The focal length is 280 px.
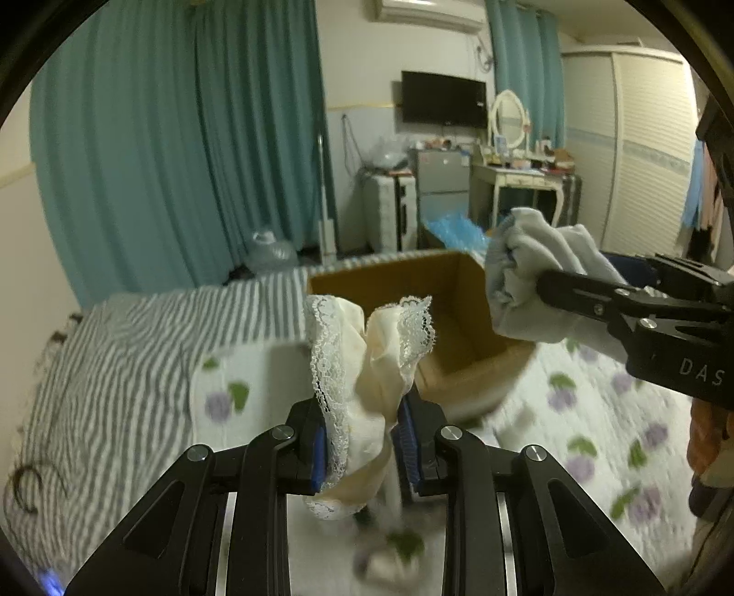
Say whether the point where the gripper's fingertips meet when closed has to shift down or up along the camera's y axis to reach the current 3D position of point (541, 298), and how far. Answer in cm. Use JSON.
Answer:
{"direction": "up", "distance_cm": 4.0}

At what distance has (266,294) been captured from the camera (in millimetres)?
510

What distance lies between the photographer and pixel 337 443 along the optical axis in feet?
0.287

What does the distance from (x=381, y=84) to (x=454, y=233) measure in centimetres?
126.8

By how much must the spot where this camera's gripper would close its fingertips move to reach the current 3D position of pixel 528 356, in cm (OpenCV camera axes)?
(16.3, 1.3, 11.5)

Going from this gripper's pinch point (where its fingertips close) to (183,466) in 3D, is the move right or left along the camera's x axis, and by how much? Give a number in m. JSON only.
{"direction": "left", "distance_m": 0.049}

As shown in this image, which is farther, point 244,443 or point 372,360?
point 244,443

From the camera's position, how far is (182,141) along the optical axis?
4.035 feet

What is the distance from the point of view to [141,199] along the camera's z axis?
2.934 ft

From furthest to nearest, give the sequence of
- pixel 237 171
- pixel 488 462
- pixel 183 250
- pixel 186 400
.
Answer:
pixel 237 171, pixel 183 250, pixel 186 400, pixel 488 462

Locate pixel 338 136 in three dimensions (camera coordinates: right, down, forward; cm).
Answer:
(-18.9, -125.1, 178.1)

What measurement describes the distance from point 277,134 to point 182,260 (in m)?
1.135

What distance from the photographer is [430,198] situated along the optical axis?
175.7 cm

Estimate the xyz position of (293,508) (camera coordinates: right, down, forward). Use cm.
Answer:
(-7.3, 20.3, 22.9)

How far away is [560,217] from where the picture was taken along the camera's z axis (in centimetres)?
195.0

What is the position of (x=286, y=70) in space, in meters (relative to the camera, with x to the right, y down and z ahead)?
(-0.565, -1.727, 1.456)

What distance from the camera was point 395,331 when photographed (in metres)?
0.103

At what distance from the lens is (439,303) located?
416mm

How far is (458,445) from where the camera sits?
6.8 cm

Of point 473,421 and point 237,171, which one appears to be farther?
point 237,171

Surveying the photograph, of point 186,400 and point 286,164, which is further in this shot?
point 286,164

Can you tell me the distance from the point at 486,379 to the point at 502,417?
0.359ft

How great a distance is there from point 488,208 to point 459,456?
87.79 inches

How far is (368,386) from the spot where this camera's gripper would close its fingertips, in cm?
3.1

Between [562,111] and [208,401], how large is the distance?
3172 millimetres

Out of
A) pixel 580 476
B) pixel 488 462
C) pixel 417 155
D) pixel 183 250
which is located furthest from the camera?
pixel 417 155

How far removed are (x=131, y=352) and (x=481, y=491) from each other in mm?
501
